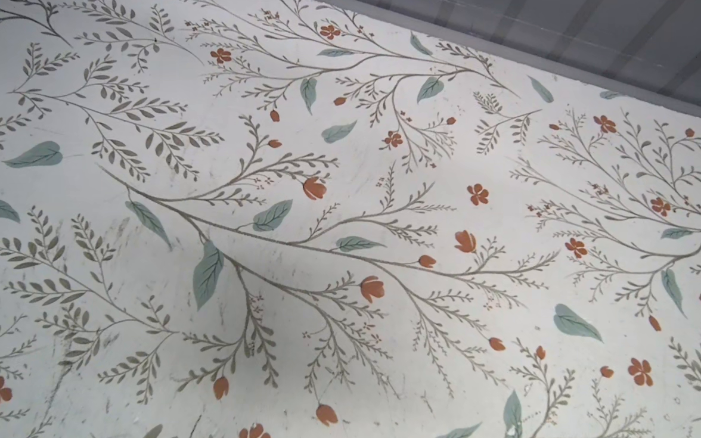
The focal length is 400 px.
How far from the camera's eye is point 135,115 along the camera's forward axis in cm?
26.8

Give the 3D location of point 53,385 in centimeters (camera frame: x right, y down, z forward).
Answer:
(-14.8, 7.7, 17.9)

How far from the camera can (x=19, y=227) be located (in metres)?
0.214

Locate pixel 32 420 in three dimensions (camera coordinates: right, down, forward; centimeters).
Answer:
(-15.3, 9.0, 17.0)

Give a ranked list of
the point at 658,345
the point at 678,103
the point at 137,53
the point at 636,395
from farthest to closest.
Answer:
the point at 678,103, the point at 137,53, the point at 658,345, the point at 636,395

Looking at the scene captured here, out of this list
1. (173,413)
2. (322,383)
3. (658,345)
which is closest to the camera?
(173,413)

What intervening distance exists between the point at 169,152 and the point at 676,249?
1.186 feet

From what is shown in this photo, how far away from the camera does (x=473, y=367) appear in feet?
0.765

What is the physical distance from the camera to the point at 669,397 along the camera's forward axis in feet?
0.826

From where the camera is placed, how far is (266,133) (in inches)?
11.18

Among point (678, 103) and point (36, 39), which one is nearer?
point (36, 39)

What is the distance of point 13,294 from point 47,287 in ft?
0.055

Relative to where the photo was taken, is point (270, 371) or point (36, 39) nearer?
point (270, 371)

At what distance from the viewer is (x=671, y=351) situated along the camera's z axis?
0.268 meters

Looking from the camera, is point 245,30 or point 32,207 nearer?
point 32,207

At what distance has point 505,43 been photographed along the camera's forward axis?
1.393 ft

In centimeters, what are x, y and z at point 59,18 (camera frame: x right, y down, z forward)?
(-21.7, -13.8, 29.5)

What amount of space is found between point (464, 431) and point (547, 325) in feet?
0.286

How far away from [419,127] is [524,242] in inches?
4.24

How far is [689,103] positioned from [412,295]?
37.6cm

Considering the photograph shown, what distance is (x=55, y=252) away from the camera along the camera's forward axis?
0.212 metres

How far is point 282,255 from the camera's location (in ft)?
0.793

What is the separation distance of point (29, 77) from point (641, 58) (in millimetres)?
507
